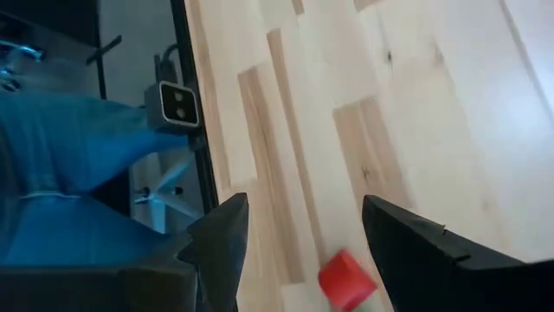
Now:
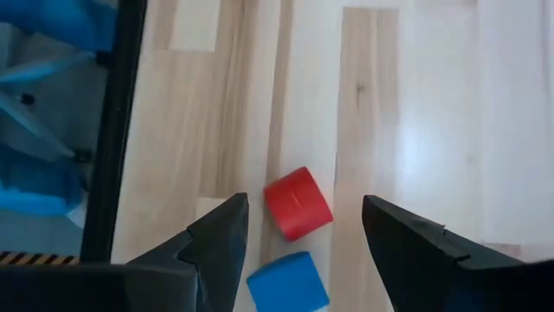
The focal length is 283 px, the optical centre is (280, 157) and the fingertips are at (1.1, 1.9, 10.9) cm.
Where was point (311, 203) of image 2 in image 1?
[357, 278]
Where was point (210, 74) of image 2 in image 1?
[260, 194]
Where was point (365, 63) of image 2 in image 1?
[363, 150]
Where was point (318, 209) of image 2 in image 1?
[363, 282]
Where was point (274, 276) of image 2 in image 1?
out of view
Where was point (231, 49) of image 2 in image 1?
[267, 171]
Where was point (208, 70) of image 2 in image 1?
[258, 192]
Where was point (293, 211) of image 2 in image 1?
[345, 287]
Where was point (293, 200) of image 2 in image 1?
[343, 279]
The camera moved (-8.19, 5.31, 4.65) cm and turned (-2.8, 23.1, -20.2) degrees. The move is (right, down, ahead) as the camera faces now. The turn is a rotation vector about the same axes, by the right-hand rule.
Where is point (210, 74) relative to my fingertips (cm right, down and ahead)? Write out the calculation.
Same point in image 1: (260, 194)
Lens distortion: small
Without the rotation = (260, 194) rotated by (2.8, -23.1, 20.2) degrees = (127, 152)
Shift in x = 127 - 210 = -83 px
Pixels from centre = 127 - 280 = -153 px
Depth = (focal length × move right - pixels from centre × move ahead) / shift = (283 × (-8.19) - (-153) × 4.65) / (-83) = (-2317.77 - (-711.45)) / (-83) = -1606.32 / (-83) = 19.4 cm
Right of the camera = (x - centre x) × depth / focal length = (210 - 280) × 19.4 / 283 = -4.8 cm
Down from the camera = (y - centre y) × depth / focal length = (74 - 157) × 19.4 / 283 = -5.7 cm
From the fingertips = (right, down, depth) - fingertips = (-4.8, -5.7, 19.4) - (1.1, 1.9, 10.9) = (-5.9, -7.6, 8.5) cm
Between the fingers? no
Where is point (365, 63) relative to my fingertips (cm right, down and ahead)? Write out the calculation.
Same point in image 1: (363, 150)
Lens distortion: small
Without the rotation = (363, 150) rotated by (2.8, -23.1, 20.2) degrees = (249, 145)
Shift in x = 249 - 365 = -116 px
Pixels from centre = 249 - 280 = -31 px
Depth = (focal length × move right - pixels from centre × move ahead) / shift = (283 × (-8.19) - (-31) × 4.65) / (-116) = (-2317.77 - (-144.15)) / (-116) = -2173.62 / (-116) = 18.7 cm
Right of the camera = (x - centre x) × depth / focal length = (365 - 280) × 18.7 / 283 = 5.6 cm
Down from the camera = (y - centre y) × depth / focal length = (63 - 157) × 18.7 / 283 = -6.2 cm
From the fingertips = (right, down, depth) - fingertips = (5.6, -6.2, 18.7) - (1.1, 1.9, 10.9) = (4.5, -8.1, 7.8) cm
Between the fingers? no
